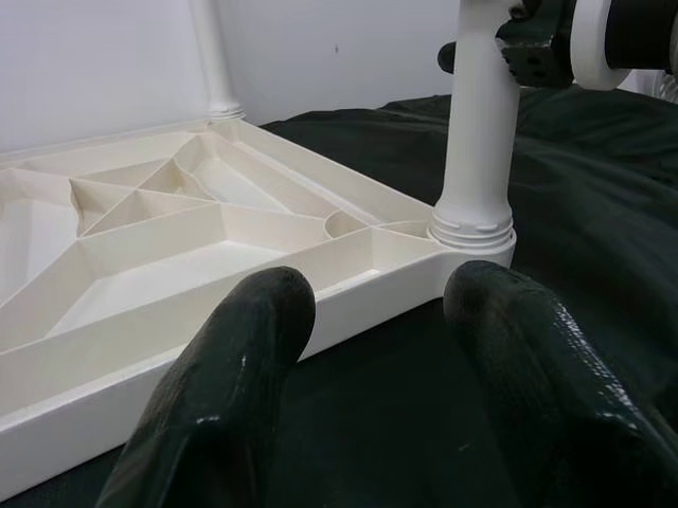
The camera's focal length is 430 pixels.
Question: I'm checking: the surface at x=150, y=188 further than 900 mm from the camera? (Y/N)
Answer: N

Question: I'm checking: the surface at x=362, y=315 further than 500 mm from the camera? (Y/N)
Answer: N

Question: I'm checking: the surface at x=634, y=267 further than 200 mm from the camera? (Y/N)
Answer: Y

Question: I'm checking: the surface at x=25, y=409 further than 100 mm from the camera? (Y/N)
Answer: Y

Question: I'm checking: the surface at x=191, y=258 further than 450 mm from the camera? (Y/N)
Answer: N

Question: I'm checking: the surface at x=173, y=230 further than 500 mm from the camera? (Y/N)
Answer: N

